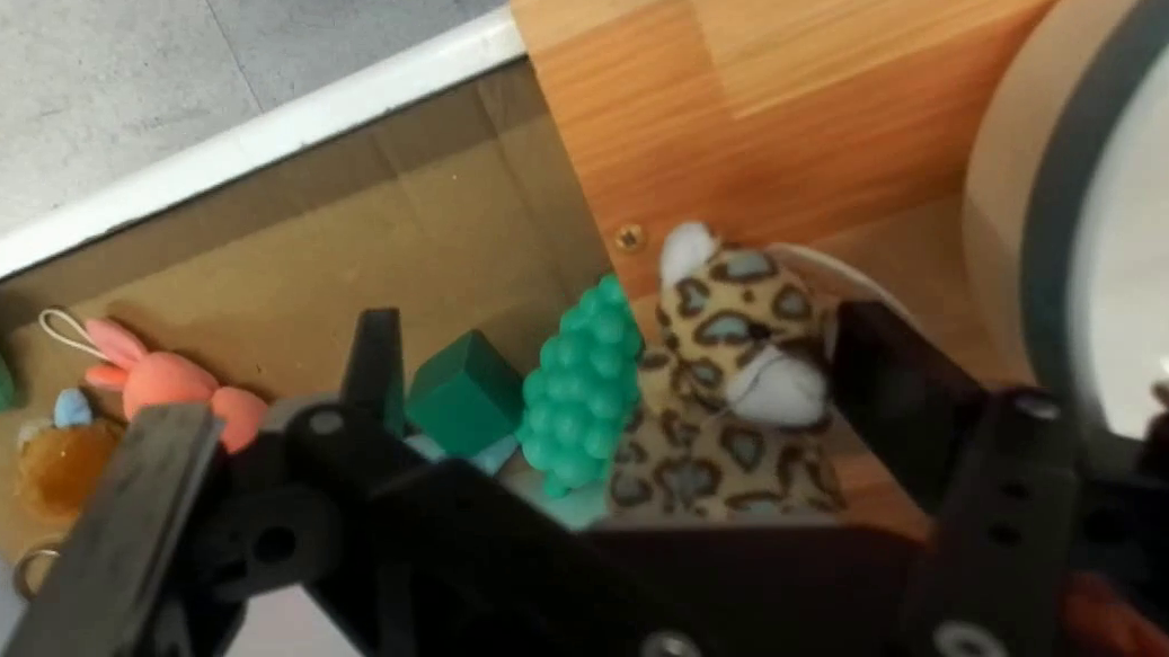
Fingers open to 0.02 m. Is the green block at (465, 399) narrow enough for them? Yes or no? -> no
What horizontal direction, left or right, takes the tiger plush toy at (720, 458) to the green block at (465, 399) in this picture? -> left
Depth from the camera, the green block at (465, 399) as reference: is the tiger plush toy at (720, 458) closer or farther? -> closer
